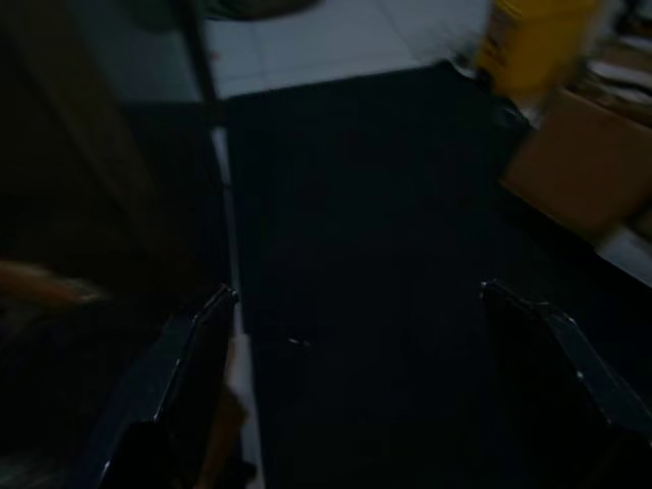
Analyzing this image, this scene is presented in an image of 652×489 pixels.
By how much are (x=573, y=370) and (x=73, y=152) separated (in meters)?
0.510

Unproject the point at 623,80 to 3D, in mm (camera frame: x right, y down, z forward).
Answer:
(555, -316, 803)

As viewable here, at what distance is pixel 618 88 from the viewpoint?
807 mm

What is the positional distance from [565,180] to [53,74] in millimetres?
906

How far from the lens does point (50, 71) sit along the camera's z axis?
1.257 ft

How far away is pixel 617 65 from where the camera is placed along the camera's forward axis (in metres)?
0.810

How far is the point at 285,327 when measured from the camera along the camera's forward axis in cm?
92.0

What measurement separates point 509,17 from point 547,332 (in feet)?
4.246

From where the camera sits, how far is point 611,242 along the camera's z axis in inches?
34.25

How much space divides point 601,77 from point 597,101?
0.149 ft

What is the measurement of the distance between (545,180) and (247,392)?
0.773 metres

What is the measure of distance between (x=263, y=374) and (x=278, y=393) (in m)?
0.052

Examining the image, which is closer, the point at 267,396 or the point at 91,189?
the point at 91,189

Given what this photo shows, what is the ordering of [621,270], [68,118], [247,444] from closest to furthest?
[68,118] < [247,444] < [621,270]

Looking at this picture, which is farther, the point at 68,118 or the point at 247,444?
the point at 247,444

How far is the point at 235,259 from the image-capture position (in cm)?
102.7

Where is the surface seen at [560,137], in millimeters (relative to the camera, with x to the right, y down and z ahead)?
(474, -227, 873)

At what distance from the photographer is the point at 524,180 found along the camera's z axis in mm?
944

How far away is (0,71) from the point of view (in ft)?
1.216

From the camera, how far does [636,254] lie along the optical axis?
2.779 ft

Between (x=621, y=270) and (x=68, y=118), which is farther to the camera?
(x=621, y=270)

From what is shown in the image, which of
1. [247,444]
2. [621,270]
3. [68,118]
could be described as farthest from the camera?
[621,270]

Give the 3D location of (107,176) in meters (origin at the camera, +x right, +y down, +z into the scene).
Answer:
(-0.263, -0.081, 0.485)
